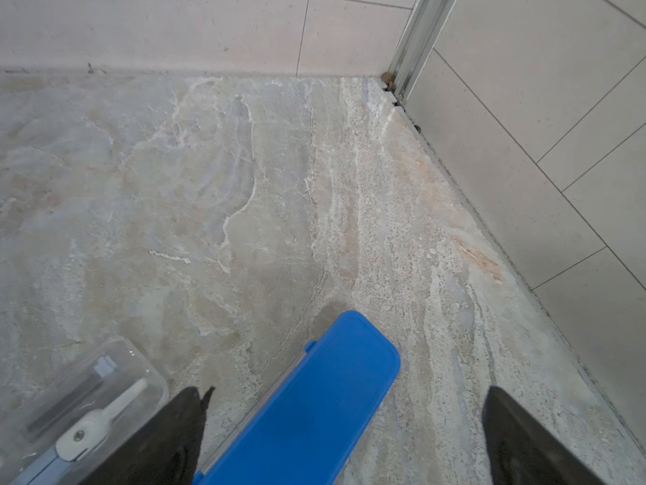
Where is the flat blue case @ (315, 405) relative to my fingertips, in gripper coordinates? left: 15 mm, down: 78 mm, forward: 50 mm
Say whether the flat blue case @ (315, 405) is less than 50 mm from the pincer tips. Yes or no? no
